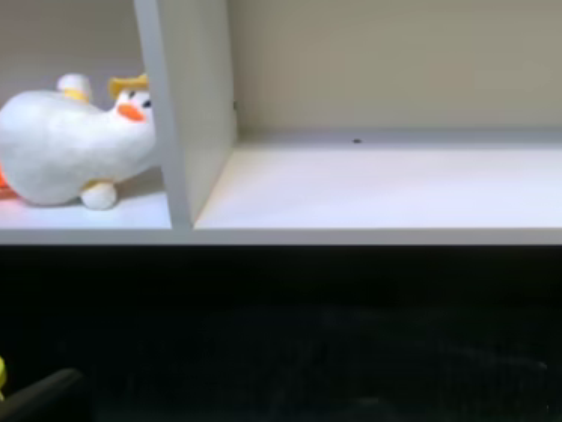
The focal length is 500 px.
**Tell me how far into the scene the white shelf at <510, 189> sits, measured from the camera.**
13.7 in.

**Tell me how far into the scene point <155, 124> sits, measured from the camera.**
11.6 in.

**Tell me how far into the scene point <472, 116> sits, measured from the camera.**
18.2 in.

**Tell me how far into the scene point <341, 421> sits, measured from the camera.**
11.0 in.

